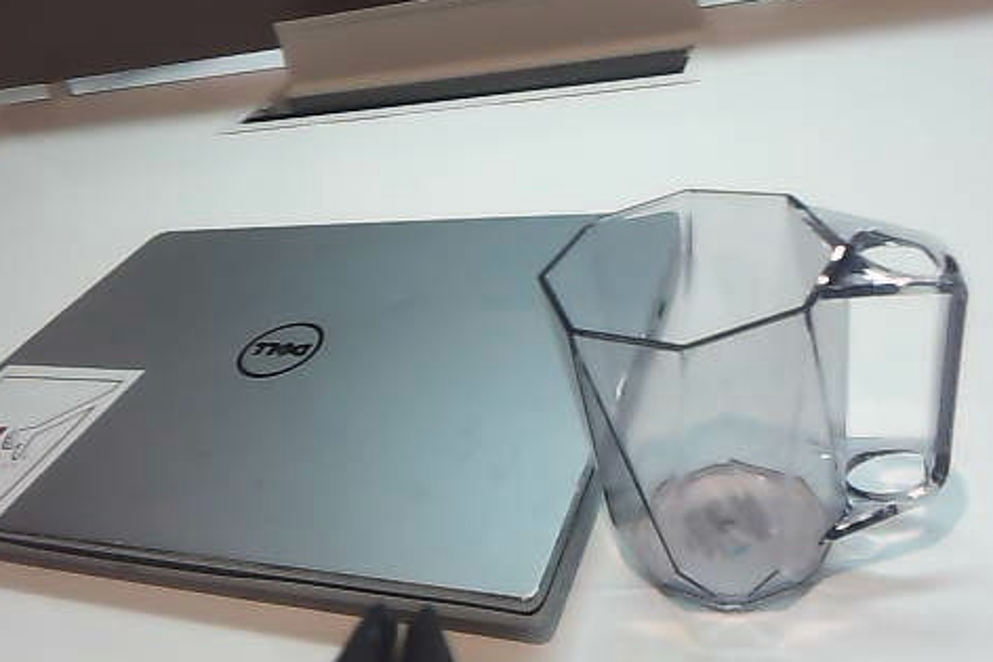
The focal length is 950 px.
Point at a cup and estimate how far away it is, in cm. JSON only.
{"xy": [733, 406], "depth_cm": 23.9}
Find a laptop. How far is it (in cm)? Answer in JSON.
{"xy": [261, 406], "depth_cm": 39.5}
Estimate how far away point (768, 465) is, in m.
0.251
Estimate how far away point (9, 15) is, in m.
0.984
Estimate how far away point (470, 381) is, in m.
0.375
